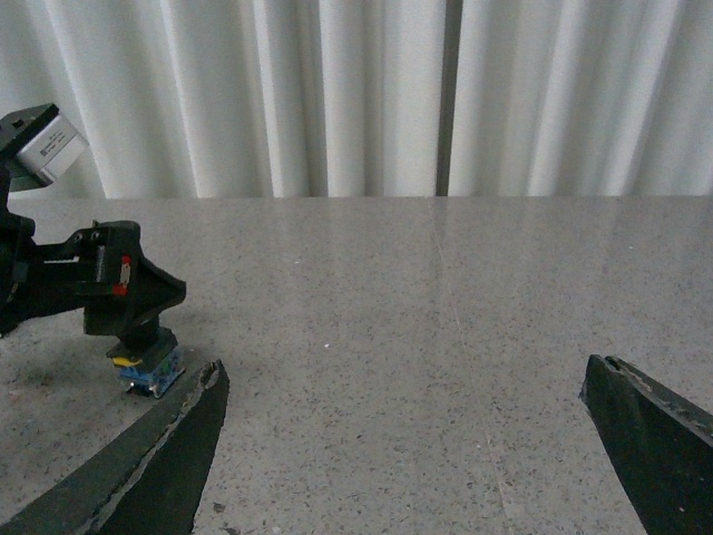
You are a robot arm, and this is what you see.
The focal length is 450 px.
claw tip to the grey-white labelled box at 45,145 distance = 0.24 metres
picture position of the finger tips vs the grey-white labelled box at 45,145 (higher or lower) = lower
